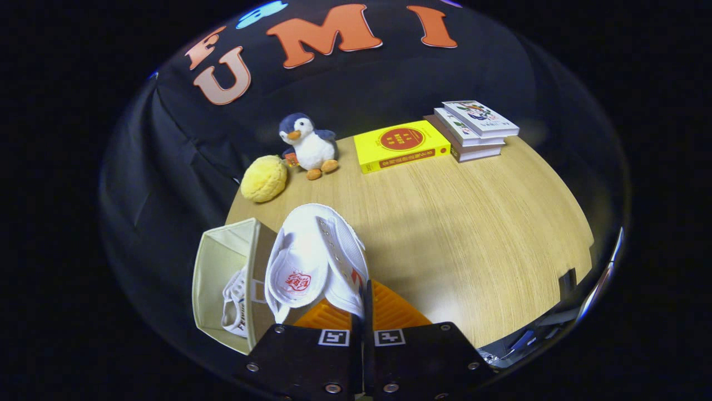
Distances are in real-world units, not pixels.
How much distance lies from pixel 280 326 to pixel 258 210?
57.4 cm

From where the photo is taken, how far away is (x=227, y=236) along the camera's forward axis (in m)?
0.301

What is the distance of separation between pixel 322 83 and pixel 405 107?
344 millimetres

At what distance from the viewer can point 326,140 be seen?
49.9 centimetres

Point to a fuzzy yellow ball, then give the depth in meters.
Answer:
[264, 178], 0.484 meters

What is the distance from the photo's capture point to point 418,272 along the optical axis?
314 mm

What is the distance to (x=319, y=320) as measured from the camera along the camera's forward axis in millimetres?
83

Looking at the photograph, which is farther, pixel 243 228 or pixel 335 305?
pixel 243 228

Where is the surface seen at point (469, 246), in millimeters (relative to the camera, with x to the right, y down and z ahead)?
(214, 88, 311)

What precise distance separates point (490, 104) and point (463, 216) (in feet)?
2.197

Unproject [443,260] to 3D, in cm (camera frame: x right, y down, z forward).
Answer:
(15.7, 11.5, 31.3)

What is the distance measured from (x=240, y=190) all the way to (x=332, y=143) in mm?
486

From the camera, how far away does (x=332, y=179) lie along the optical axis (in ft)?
1.746

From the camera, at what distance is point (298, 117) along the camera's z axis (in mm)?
439

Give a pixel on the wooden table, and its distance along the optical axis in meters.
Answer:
(473,234), 0.323 meters

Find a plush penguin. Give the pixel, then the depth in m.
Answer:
(308, 145), 0.489 m

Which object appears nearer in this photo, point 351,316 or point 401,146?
point 351,316

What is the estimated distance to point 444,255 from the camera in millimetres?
318

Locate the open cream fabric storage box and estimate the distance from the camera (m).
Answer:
(214, 267), 0.286 m

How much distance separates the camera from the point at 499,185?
1.203 feet

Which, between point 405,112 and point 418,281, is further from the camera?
point 405,112
